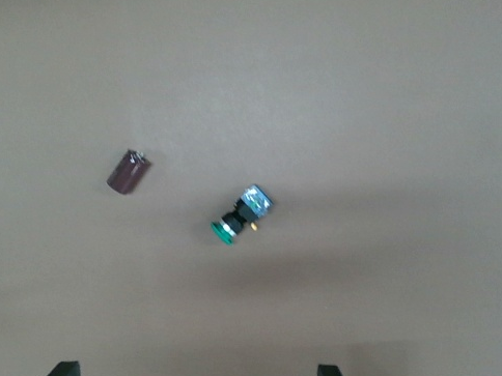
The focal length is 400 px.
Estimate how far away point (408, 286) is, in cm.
51.9
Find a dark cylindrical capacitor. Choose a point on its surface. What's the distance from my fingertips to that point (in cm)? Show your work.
Where the fingertips would meet: at (202, 372), depth ≈ 16.4 cm
Dark cylindrical capacitor: at (133, 167), depth ≈ 49.4 cm
Ahead = object depth − fingertip depth = 49.4 − 16.4 = 33.0 cm
Right of the fingertips ≈ -10.7 cm
Down from the fingertips ≈ -13.3 cm
Straight-line distance = √(ahead² + right² + down²) = √(33.0² + (-10.7)² + (-13.3)²) = 37.2 cm
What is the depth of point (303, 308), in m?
0.53
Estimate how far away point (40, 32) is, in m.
0.50
